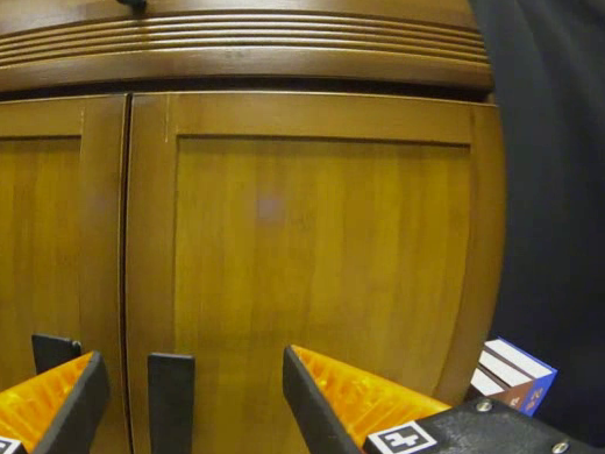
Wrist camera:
What depth would a depth sensor at the camera report for the shoe cabinet near (x=179, y=219)? Report lengths in m.
=> Along the camera's viewing axis, the shoe cabinet near (x=179, y=219) is 0.241 m out.
Is the spot at pixel (x=220, y=268) less than 0.5 m away from where the picture was taken? Return a boolean.
=> True
Is the spot at pixel (x=159, y=183) nearer than 0.32 m to the camera or not? Return a boolean.
=> True
quick q: the spot at pixel (x=377, y=408) under 0.2 m from the cam? Return a boolean.
=> True
